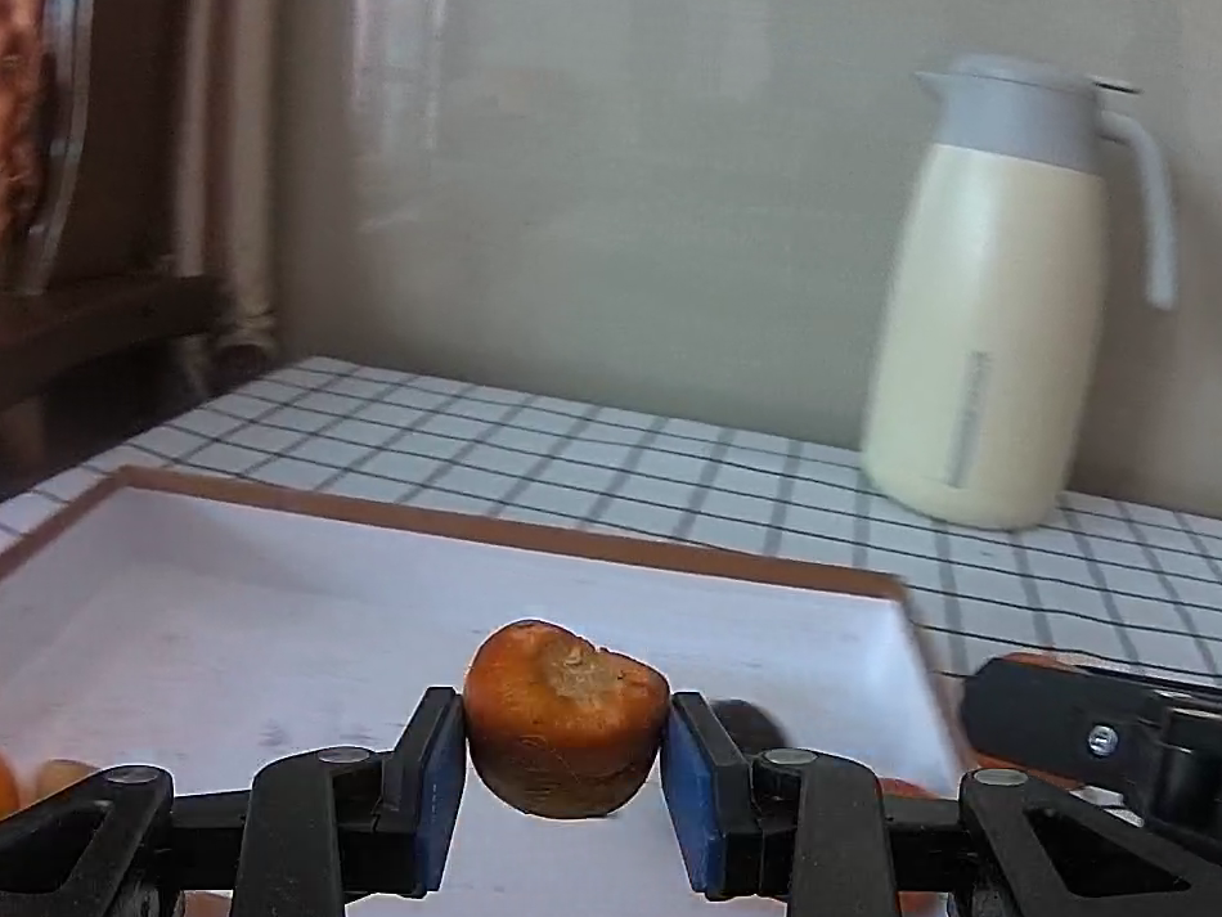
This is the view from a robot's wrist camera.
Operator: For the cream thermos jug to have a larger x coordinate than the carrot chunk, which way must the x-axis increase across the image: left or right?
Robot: right
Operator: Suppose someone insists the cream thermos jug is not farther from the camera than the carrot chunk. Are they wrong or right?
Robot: wrong
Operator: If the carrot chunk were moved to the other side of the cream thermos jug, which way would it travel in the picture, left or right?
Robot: right
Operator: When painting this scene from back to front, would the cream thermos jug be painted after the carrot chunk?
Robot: no
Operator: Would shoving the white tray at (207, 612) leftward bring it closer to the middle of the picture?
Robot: no
